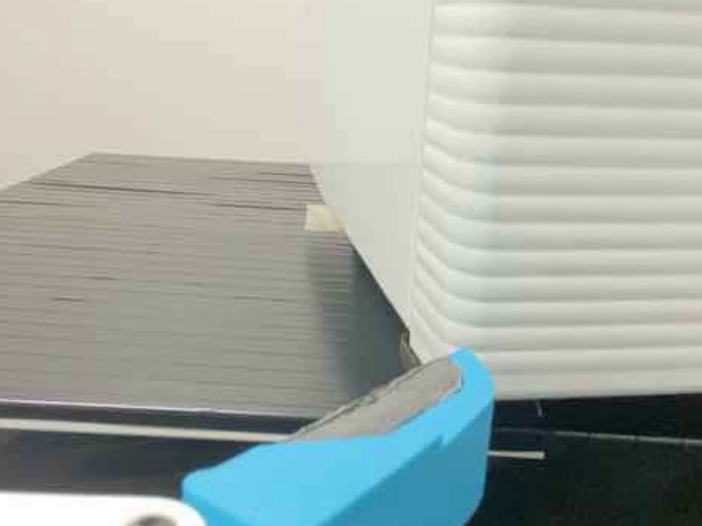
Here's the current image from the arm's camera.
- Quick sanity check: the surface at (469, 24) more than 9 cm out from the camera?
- yes
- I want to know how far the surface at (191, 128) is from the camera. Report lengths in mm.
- 921 mm
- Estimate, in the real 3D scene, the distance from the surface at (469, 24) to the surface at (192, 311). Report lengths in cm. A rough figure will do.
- 25 cm
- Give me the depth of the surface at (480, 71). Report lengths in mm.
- 175 mm
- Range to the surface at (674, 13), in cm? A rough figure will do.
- 17 cm
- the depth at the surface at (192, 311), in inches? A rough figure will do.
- 15 in
